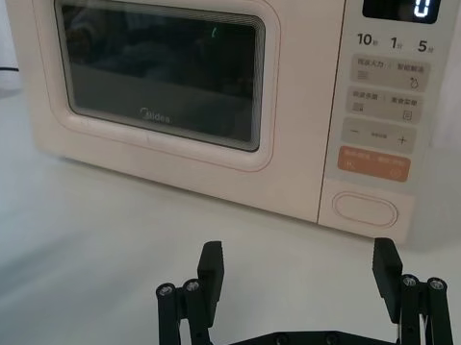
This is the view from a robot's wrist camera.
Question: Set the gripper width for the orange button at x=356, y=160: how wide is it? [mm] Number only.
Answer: 21

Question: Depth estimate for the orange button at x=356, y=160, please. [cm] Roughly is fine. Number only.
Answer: 32

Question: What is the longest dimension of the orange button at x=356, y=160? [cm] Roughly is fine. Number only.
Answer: 6

